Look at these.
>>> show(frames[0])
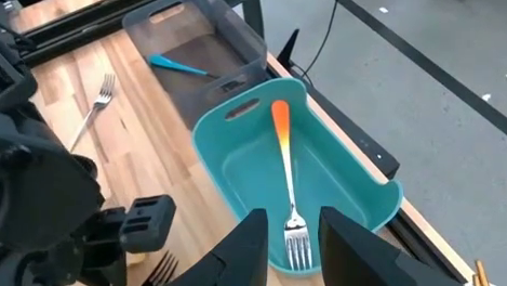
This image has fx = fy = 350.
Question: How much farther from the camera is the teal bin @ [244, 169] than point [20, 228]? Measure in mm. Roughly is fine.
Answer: 238 mm farther.

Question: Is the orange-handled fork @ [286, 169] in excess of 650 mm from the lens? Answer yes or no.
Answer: no

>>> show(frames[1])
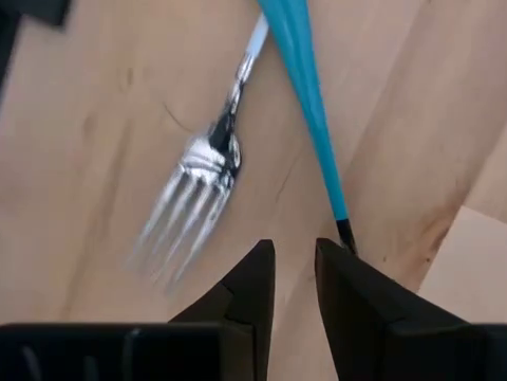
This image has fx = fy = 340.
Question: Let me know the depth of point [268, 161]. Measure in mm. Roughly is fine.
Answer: Roughly 131 mm.

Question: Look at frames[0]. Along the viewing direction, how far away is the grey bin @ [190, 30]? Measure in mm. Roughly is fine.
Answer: 588 mm or so.

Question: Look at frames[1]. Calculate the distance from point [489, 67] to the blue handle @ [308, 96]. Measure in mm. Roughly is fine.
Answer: That's roughly 66 mm.

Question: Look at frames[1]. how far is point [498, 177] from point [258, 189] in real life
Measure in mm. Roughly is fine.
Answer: Around 89 mm, point to point.

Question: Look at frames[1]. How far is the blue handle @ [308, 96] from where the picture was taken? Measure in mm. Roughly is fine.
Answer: The depth is 117 mm.

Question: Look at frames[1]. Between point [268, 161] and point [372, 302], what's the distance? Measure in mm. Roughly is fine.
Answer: About 74 mm apart.

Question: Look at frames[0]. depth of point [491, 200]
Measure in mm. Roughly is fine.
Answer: The camera is 1228 mm from point [491, 200].

